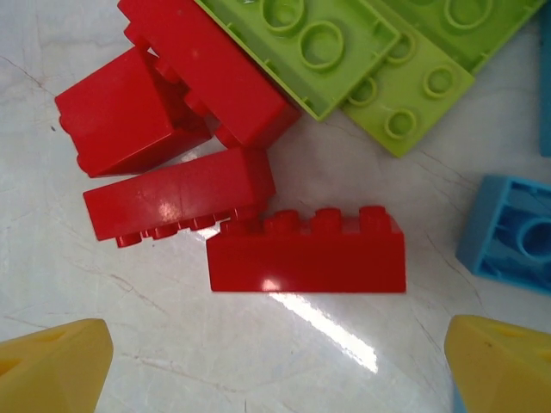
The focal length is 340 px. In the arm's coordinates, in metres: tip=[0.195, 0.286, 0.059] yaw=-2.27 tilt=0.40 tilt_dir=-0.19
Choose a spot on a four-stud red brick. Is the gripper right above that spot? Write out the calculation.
Four-stud red brick: at (305, 254)
Going straight down, the gripper lands at: (300, 278)
Gap right in the image ≈ 0.006 m
Gap up in the image ≈ 0.019 m
Image right, in the arm's axes = (cos(yaw), sin(yaw)) = (cos(-2.27), sin(-2.27)) = (-0.644, -0.765)
Image up, in the arm's axes = (-sin(yaw), cos(yaw)) = (0.765, -0.644)
Move = gap right × image right + gap up × image up = 0.006 × (-0.644, -0.765) + 0.019 × (0.765, -0.644) = (0.011, -0.017) m
Goal = tip + move = (0.195, 0.286) + (0.011, -0.017) = (0.206, 0.269) m
Distance to move = √(0.011² + (-0.017)²) = 0.02025 m
Lined up (within 0.02 m)? 0.02025 ≥ 0.02, so no
